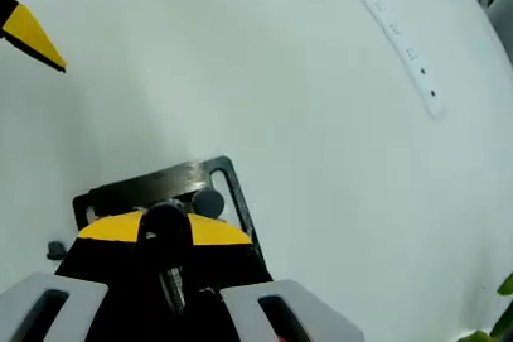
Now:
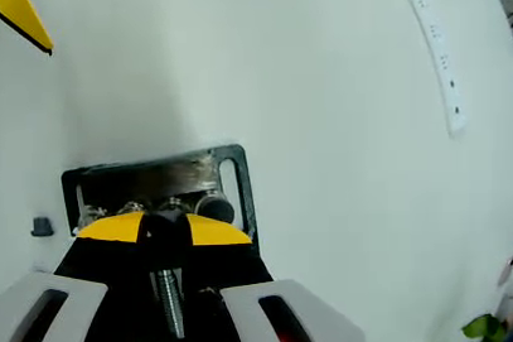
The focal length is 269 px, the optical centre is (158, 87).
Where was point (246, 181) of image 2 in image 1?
[237, 187]
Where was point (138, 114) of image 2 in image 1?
[135, 139]
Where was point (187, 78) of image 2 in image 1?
[174, 105]
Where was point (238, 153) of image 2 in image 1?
[226, 163]
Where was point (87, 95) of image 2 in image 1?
[90, 127]
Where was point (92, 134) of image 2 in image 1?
[96, 160]
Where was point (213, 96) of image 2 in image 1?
[199, 117]
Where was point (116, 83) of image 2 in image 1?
[114, 115]
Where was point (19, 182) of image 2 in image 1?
[31, 209]
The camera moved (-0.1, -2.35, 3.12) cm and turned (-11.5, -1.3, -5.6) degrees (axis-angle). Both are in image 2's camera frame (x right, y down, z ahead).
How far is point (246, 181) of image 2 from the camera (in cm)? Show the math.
Match in image 1: (237, 187)
Lens distortion: too large to triangulate
Depth ≈ 18.0 cm
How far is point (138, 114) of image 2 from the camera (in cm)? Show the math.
Match in image 1: (135, 139)
Lens distortion: small
With the camera's turn undone = (135, 139) rotated by (11.5, 1.3, 5.6) degrees = (139, 82)
Parallax in y = 82 − 114 = -32 px
Pixels from centre = 82 − 87 = -5 px
Depth = (focal length × move down − pixels from centre × move ahead) / parallax = (269 × (-2.35) − (-5) × 3.12) / (-32) = (-632.15 − (-15.6)) / (-32) = -616.55 / (-32) = 19.3 cm
